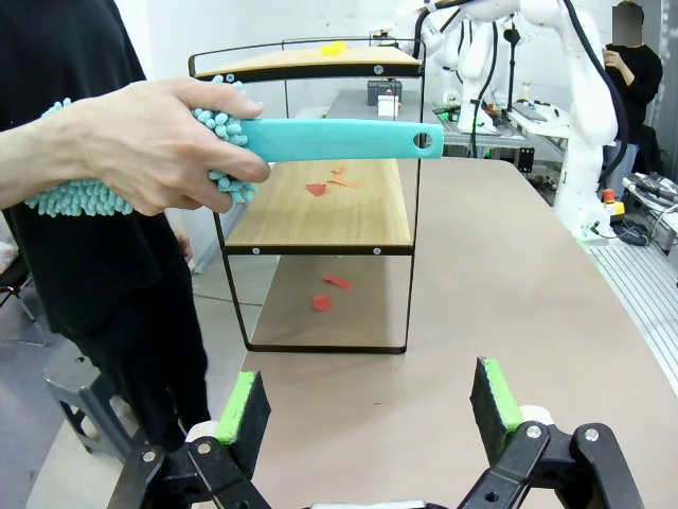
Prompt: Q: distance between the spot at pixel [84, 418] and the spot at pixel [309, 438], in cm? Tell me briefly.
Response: About 139.5 cm, straight-line.

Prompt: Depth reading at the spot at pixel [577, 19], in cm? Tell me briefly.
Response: Looks like 63.4 cm.

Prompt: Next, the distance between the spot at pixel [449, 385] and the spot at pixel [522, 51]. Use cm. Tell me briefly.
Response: I get 350.3 cm.

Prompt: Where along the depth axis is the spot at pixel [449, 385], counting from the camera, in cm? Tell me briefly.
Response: The depth is 43.2 cm.

